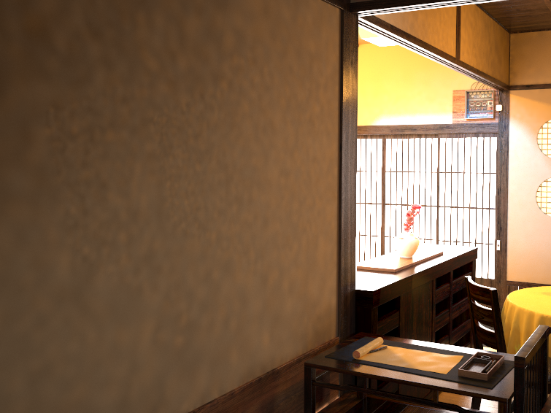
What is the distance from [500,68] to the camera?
20.5 feet

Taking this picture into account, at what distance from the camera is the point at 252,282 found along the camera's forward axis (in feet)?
8.80

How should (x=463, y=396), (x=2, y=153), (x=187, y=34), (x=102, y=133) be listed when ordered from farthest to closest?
(x=463, y=396)
(x=187, y=34)
(x=102, y=133)
(x=2, y=153)

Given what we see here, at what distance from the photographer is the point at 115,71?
1.99 m

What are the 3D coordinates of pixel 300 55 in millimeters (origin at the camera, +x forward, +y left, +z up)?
(2935, -114, 693)

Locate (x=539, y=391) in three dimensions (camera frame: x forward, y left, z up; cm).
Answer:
(274, -113, -79)

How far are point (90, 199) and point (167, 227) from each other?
1.16 ft

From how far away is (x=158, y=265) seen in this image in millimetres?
2195

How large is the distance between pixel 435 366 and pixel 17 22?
6.87 feet

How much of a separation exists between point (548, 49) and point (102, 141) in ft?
18.7

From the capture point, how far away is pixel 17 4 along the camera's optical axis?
66.7 inches

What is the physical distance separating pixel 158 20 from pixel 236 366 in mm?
1356

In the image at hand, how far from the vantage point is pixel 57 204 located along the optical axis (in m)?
1.84

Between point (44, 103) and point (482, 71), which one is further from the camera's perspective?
point (482, 71)

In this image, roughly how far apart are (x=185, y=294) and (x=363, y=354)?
100cm

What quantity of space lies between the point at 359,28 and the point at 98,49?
391cm

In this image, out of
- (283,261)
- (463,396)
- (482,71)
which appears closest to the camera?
(283,261)

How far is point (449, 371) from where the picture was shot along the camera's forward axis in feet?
8.91

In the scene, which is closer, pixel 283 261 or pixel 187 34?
pixel 187 34

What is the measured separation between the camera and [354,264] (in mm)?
3485

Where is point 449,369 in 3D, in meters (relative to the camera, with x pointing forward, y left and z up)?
(2.74, -0.74, -0.69)

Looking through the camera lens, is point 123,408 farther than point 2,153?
Yes

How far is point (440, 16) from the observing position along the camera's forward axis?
4.61m
